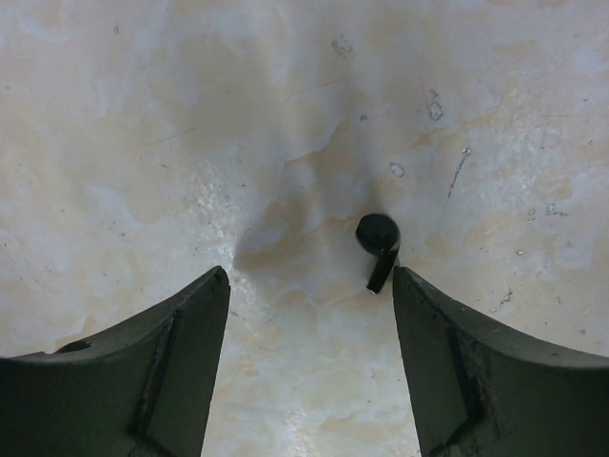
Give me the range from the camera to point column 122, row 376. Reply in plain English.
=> The camera is 6.8 centimeters from point column 122, row 376.
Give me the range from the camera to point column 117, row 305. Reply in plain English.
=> The camera is 17.5 centimeters from point column 117, row 305.
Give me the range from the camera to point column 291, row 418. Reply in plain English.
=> The camera is 18.0 centimeters from point column 291, row 418.
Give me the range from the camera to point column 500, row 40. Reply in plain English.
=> The camera is 12.0 centimeters from point column 500, row 40.
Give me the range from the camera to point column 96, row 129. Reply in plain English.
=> The camera is 15.0 centimeters from point column 96, row 129.
